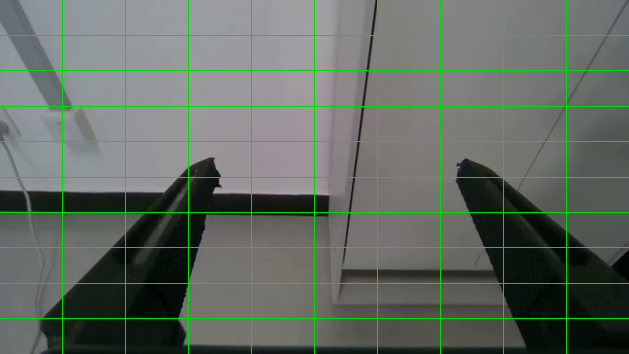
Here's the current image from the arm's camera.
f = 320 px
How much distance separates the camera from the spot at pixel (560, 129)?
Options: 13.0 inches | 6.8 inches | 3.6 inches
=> 13.0 inches
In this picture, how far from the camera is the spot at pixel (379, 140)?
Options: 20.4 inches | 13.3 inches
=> 13.3 inches
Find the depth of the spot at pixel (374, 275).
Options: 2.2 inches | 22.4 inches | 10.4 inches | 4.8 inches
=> 22.4 inches
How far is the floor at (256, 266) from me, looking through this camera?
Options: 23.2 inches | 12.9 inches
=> 23.2 inches
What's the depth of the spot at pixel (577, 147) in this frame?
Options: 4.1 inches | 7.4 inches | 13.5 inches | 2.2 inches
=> 13.5 inches
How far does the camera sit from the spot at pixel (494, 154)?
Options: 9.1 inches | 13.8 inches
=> 13.8 inches
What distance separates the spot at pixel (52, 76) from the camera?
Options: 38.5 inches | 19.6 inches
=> 19.6 inches
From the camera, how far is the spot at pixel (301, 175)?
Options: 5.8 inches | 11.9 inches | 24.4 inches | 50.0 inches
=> 24.4 inches
